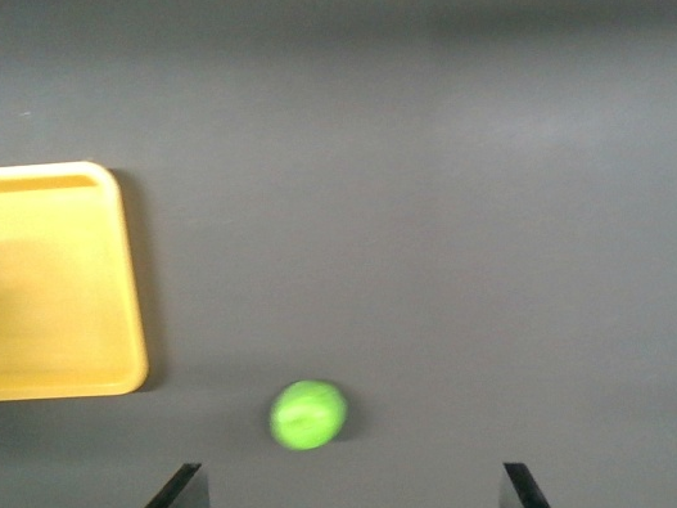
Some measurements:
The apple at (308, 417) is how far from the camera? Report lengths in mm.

541 mm

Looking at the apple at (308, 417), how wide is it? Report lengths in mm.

87 mm

